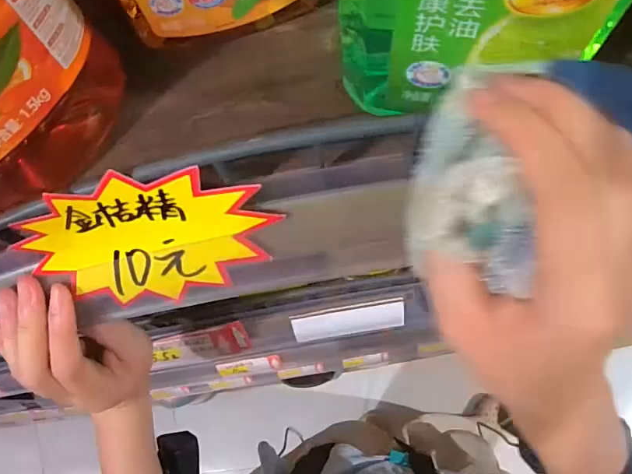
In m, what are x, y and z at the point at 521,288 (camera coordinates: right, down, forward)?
(0.064, 0.015, 0.139)

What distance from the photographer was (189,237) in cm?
18.2

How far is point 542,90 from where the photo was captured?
12.9 cm

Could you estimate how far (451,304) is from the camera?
0.156 m

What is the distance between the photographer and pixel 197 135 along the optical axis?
0.199 m

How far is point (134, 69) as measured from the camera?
0.677 feet

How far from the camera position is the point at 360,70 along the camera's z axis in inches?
7.25

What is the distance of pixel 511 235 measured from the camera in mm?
137

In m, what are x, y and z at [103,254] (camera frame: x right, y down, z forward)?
(-0.088, 0.003, 0.184)

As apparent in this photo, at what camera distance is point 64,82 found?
157 mm

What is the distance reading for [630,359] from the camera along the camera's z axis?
1.287 m
